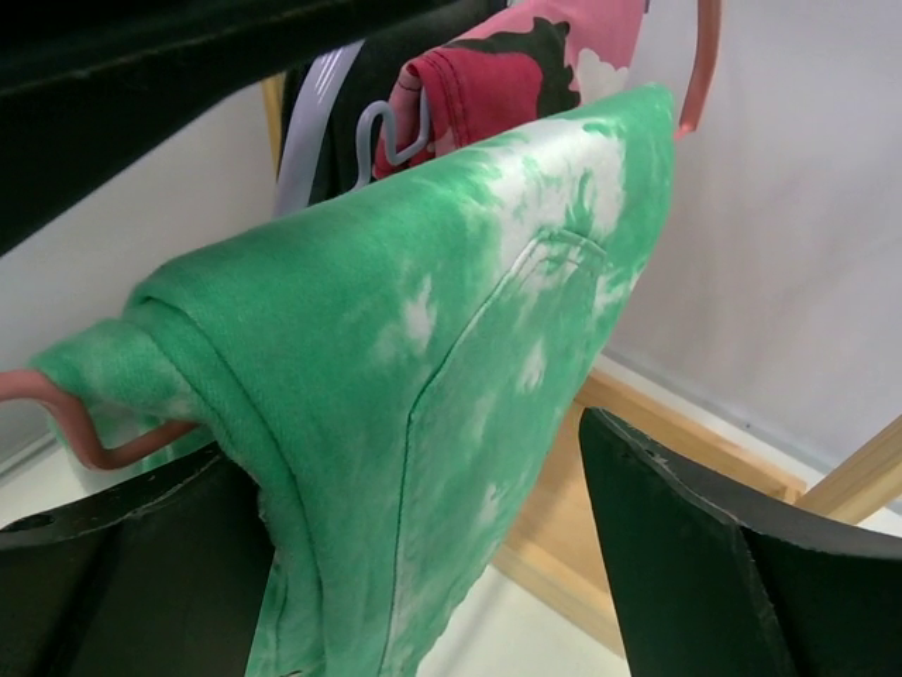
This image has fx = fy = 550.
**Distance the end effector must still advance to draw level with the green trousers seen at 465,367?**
Estimated 2.0 centimetres.

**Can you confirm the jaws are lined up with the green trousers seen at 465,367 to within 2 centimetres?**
yes

